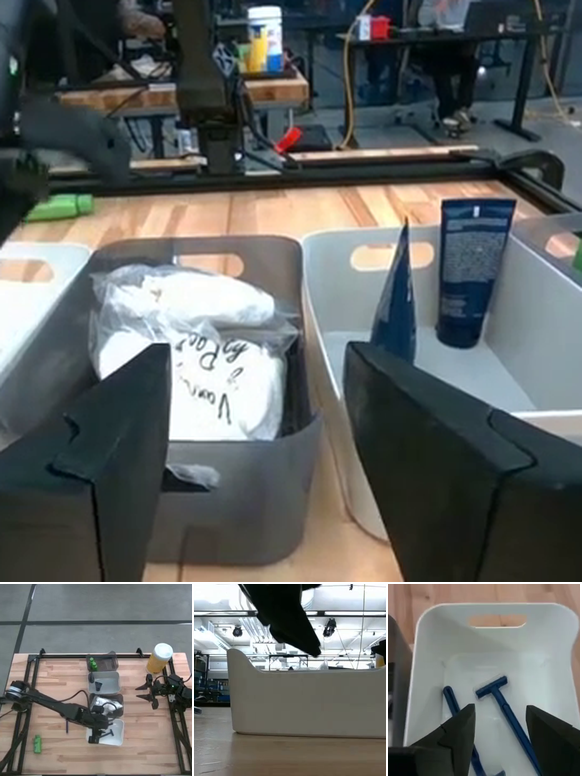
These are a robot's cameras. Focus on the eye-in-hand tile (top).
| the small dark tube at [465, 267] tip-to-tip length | 100 millimeters |
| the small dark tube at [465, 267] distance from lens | 348 millimeters |
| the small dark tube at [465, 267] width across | 37 millimeters |
